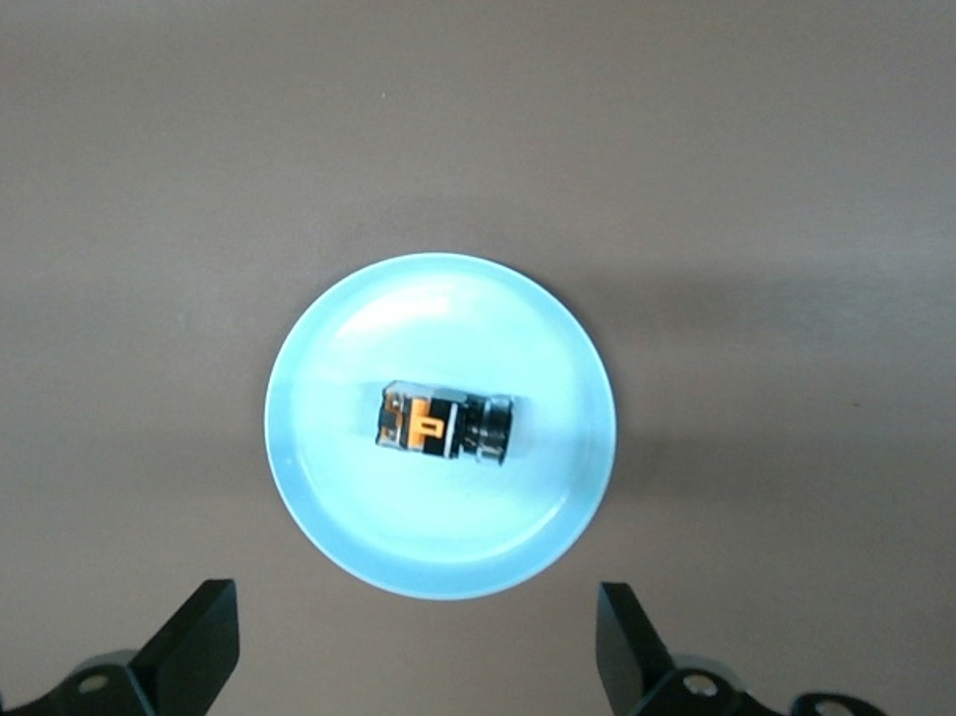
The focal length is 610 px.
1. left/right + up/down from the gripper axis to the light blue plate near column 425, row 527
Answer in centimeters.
left 0.7 cm, down 3.2 cm
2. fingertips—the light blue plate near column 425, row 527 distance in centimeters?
about 17.8 cm
